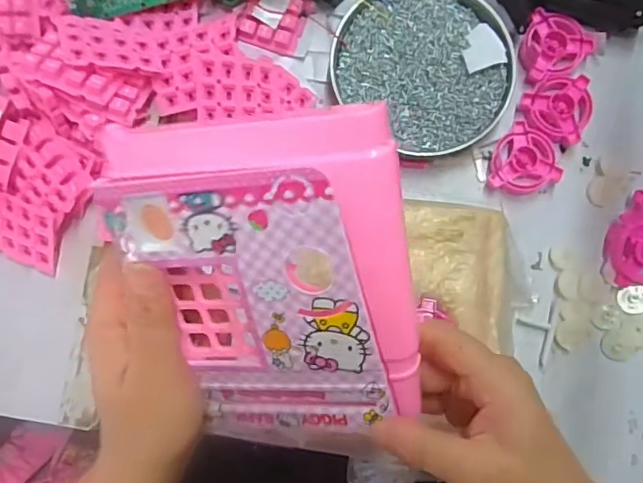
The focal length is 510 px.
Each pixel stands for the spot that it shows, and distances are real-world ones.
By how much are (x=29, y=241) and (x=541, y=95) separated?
39.6 centimetres

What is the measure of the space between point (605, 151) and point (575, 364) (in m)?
0.171

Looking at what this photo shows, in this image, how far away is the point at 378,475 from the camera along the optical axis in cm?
34.3

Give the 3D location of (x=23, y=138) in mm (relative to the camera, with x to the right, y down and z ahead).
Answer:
(-201, -68, 388)

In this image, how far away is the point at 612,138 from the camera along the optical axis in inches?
15.72

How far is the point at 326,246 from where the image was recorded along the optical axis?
219 millimetres

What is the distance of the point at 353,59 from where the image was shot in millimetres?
413

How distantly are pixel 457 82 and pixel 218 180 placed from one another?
252mm

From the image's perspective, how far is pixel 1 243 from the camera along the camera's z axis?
0.410m

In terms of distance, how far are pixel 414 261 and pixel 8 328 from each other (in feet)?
1.011

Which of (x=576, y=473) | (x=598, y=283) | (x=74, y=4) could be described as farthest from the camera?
(x=74, y=4)

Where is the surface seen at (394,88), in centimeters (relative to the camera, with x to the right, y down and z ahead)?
(6.0, -11.8, 41.4)

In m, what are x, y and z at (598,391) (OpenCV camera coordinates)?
(0.212, 0.114, 0.363)

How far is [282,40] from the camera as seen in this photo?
432mm

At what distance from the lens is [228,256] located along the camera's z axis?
0.765 feet

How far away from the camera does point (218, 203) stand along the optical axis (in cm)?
22.4

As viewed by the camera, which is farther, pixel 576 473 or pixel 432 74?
pixel 432 74

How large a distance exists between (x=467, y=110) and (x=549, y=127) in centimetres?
6.6

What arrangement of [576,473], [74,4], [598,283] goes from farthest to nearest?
[74,4], [598,283], [576,473]

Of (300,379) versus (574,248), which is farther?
(574,248)

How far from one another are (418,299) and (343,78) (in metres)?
0.180

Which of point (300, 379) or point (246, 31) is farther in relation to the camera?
point (246, 31)

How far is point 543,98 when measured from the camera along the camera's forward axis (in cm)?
39.6
